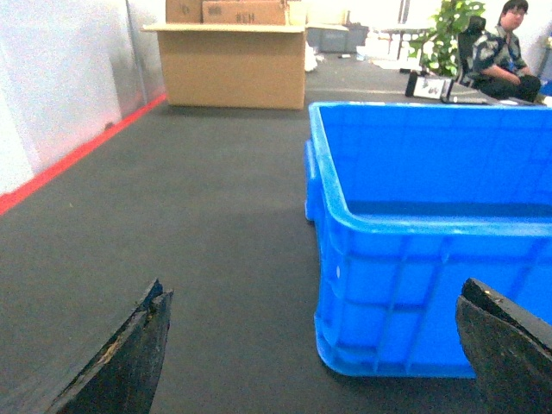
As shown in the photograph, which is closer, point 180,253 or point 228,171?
point 180,253

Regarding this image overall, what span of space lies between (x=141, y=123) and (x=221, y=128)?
0.756ft

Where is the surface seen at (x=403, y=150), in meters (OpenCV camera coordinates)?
(0.180, -0.098, 0.524)

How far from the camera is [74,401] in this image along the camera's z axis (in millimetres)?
66

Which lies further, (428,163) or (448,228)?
(428,163)

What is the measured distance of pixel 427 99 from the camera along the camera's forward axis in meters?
1.274

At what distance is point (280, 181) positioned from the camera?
0.674m

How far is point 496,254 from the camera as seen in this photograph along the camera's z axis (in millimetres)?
237

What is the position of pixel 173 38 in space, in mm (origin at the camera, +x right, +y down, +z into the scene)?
(-317, -514, 1006)

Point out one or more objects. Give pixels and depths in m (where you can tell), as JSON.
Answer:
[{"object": "box", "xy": [431, 285], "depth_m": 0.255}, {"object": "big cardboard carton", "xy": [234, 64]}]

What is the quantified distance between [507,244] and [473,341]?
0.170 meters

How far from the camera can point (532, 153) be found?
0.522m

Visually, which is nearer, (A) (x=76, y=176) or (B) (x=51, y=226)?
(B) (x=51, y=226)

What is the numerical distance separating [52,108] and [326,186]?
723 mm

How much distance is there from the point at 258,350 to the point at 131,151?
24.49 inches

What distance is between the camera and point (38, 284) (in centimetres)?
41.7

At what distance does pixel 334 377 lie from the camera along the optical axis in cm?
31.7

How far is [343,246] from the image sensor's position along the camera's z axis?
244mm
